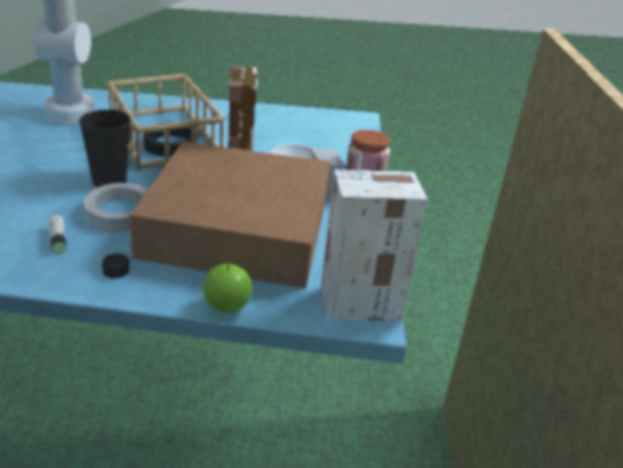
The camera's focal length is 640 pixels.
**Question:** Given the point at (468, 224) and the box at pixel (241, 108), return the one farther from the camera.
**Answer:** The point at (468, 224) is the more distant one.

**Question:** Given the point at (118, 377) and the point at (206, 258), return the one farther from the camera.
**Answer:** The point at (118, 377) is the more distant one.

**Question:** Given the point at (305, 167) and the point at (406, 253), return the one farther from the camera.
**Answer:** The point at (305, 167) is the more distant one.

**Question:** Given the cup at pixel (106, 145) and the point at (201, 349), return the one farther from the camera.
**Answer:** The point at (201, 349) is the more distant one.

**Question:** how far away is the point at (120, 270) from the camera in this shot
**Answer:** Somewhere near 83.2 cm.

